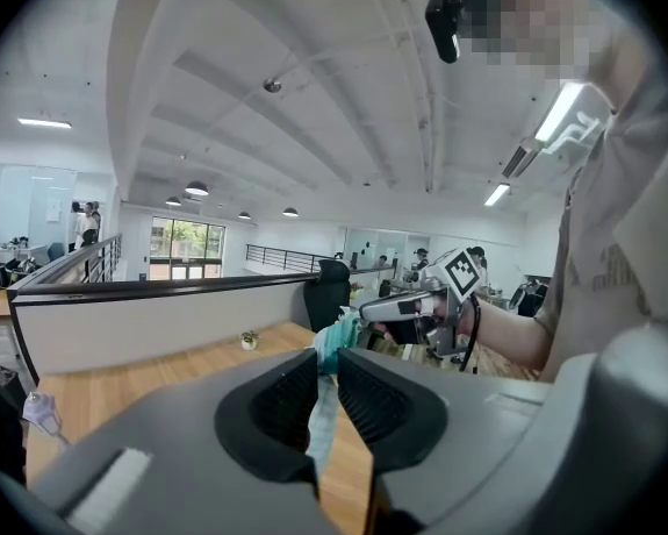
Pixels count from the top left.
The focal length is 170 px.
Judging by eye, pixel <361, 259> is 19.4 ft from the camera.
Judging by eye, pixel <241, 159> is 13.7 ft from the camera.
Judging by eye, pixel <186, 351> is 1.8 ft from the camera.
Judging by eye, pixel <432, 164> is 10.5 ft from the camera.
